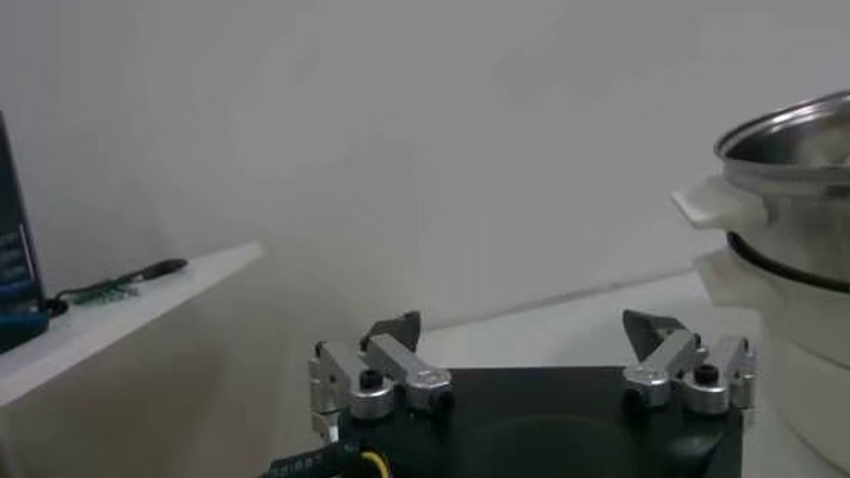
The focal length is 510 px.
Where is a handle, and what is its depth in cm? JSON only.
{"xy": [715, 205], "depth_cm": 33.1}
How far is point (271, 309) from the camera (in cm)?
77.4
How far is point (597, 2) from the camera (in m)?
0.636
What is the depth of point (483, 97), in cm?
67.5
